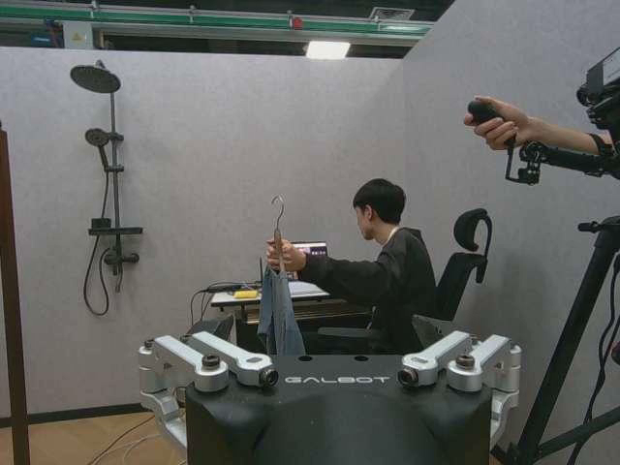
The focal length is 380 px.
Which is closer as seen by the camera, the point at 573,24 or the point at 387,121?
the point at 573,24

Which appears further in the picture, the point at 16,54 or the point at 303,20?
the point at 303,20

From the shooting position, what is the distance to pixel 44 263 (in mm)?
2169

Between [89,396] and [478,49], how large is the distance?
2.786 m

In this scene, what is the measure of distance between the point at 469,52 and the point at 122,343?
2441 mm

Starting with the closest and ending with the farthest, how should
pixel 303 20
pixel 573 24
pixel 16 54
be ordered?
pixel 573 24 → pixel 16 54 → pixel 303 20

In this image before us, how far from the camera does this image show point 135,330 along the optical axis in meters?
2.257

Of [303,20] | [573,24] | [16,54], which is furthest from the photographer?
[303,20]

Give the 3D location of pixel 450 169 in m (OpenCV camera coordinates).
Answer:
(0.752, -0.344, 1.963)

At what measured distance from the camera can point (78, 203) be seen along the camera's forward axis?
2.193 meters

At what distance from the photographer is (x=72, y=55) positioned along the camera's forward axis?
7.129ft

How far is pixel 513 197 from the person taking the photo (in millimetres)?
1518

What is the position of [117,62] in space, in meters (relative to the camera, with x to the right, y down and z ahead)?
(-1.112, -1.020, 2.213)

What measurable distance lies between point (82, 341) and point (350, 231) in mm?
1745

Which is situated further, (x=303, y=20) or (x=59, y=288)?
(x=303, y=20)

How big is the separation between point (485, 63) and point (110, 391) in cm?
265.3

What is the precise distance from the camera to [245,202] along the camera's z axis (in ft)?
7.697

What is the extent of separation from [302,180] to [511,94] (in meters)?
1.247

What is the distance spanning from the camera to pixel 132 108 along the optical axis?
2.231m

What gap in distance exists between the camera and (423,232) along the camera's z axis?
2.281 metres

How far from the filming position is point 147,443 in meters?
1.978

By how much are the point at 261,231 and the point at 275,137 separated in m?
0.595

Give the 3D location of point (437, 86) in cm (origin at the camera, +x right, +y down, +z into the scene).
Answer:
(71.7, -81.3, 206.0)
